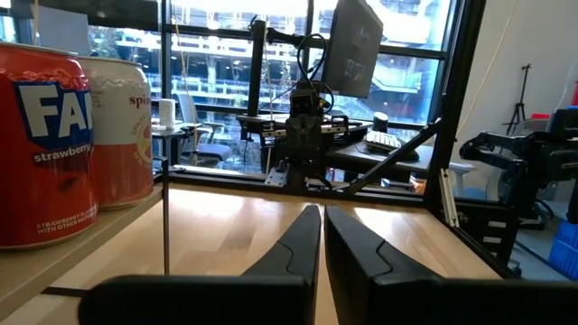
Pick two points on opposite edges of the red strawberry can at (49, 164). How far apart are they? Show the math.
True span ≈ 11.5 cm
Edge pixels: (49, 49), (49, 243)
Span in pixels = 243 - 49 = 194 px
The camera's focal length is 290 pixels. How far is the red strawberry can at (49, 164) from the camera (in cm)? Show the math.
Distance = focal length · true span / span in pixels = 290 · 11.5 / 194 = 17.2 cm
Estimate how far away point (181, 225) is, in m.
0.55
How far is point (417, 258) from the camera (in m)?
0.51
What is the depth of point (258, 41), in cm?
123.9
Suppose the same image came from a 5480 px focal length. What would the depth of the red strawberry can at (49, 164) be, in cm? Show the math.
Distance = focal length · true span / span in pixels = 5480 · 11.5 / 194 = 324.8 cm
